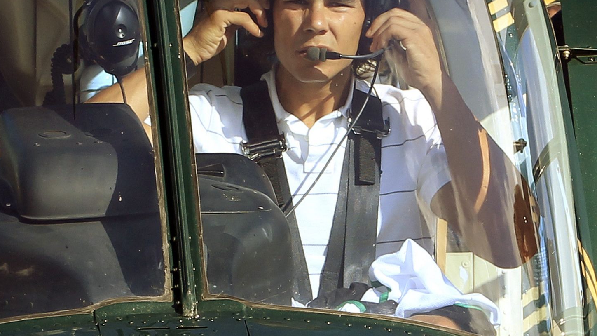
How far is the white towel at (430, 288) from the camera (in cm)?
1540.7
